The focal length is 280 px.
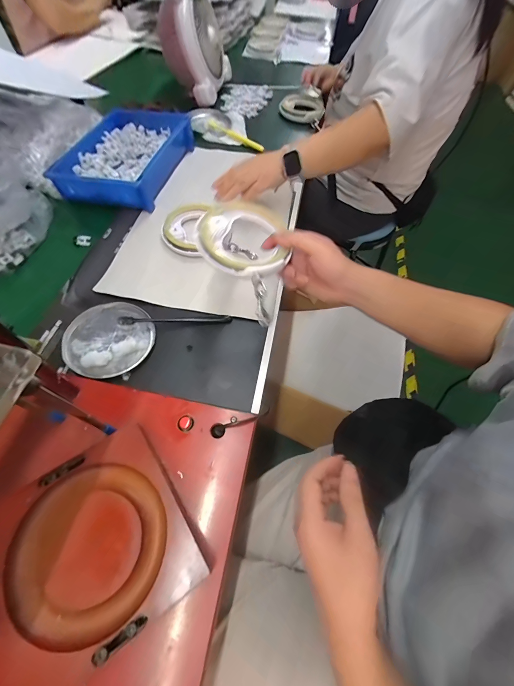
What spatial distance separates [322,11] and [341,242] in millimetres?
1268

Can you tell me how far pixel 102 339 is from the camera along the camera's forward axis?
1.418ft

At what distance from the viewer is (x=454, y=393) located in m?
0.51

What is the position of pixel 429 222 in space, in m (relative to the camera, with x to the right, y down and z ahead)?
(0.877, -0.612, 1.419)

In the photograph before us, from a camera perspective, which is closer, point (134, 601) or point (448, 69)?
point (134, 601)

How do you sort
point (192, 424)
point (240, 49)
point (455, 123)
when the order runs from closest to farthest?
point (192, 424)
point (455, 123)
point (240, 49)

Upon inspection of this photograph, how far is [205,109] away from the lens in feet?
2.56

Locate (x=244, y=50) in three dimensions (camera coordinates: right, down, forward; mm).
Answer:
(-46, -1069, 1021)

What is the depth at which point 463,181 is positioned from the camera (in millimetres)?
1061

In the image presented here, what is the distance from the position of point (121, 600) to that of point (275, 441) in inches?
26.06

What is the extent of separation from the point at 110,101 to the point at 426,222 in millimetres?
1554

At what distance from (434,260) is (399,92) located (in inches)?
53.20

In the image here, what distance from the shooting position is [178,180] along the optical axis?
738mm

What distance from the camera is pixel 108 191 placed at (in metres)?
0.54

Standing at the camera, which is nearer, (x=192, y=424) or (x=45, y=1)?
(x=192, y=424)

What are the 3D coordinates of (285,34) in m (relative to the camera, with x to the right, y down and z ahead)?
(0.115, -1.272, 1.149)

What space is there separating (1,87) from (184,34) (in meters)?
0.43

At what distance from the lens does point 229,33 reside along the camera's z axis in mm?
1023

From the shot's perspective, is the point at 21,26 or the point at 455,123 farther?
the point at 21,26

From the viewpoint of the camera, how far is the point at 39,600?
234 millimetres

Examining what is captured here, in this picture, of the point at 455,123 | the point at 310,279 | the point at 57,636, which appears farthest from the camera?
the point at 455,123

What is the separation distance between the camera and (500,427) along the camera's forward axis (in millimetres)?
234

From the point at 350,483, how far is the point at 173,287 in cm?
39.6
